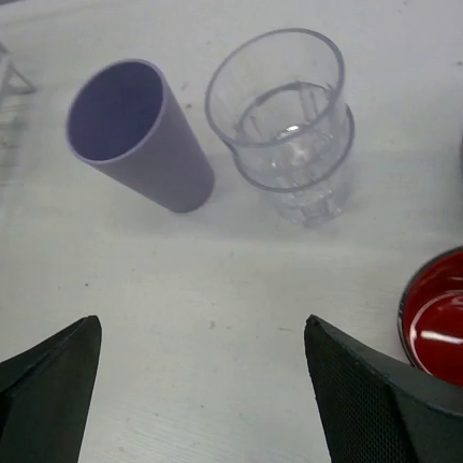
**Question:** If you pull the purple cup toward the centre of the photo, on which side of it are you, left or right?
**Answer:** Right

**Question:** Does moving the purple cup to the image centre require increasing its x-coordinate?
**Answer:** Yes

